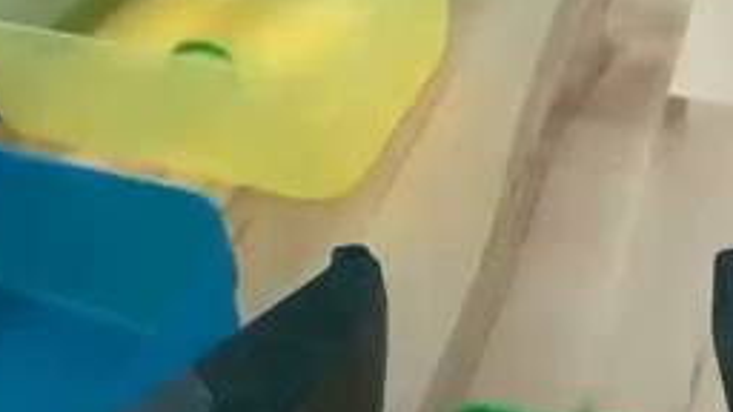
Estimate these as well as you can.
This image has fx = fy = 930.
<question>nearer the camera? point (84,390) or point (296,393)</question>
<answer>point (296,393)</answer>
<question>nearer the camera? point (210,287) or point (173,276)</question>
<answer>point (210,287)</answer>
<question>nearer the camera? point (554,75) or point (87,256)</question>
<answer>point (87,256)</answer>
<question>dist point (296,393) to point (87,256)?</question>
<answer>roughly 24.5cm</answer>
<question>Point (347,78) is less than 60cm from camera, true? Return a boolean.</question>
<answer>true</answer>
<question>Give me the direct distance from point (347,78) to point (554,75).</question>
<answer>roughly 10.5cm</answer>
